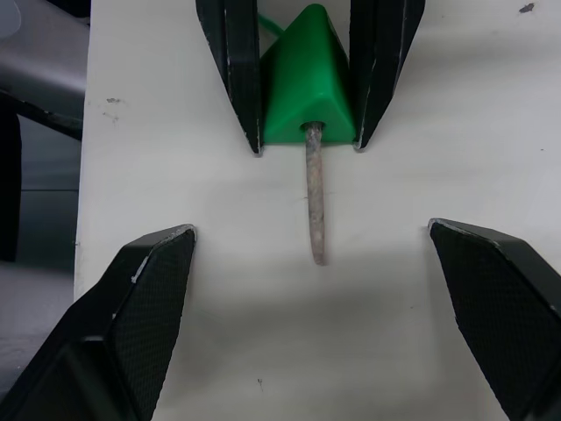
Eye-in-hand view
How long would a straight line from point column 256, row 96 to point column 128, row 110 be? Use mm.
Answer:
It comes to 47 mm.
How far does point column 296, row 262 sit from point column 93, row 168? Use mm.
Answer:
Straight line: 69 mm.
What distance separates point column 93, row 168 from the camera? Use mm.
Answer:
It's about 106 mm away.
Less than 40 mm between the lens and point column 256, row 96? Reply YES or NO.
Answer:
NO
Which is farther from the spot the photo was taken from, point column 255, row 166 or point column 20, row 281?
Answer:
Point column 20, row 281, it's more distant.
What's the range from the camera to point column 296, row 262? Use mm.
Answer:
About 102 mm.
